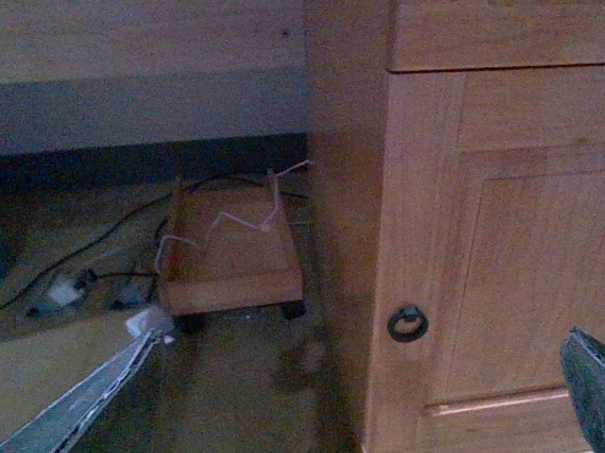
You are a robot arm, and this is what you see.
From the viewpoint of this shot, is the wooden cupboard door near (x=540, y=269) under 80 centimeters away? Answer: Yes.
